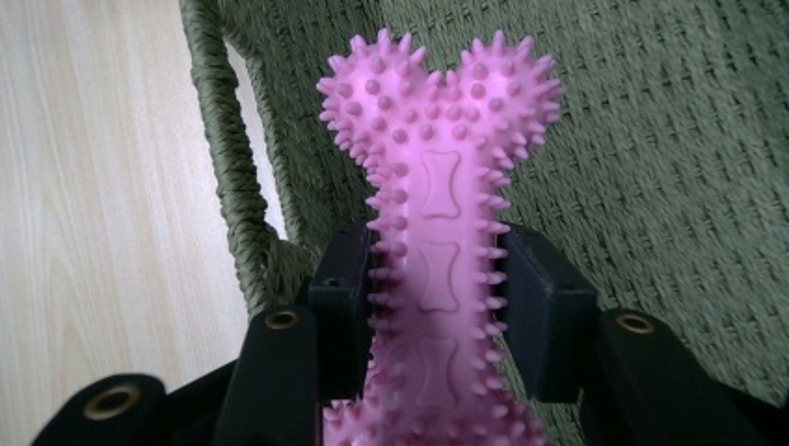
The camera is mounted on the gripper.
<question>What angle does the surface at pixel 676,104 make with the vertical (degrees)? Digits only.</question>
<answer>89</answer>
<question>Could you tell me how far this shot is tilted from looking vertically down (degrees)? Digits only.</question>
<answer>9</answer>
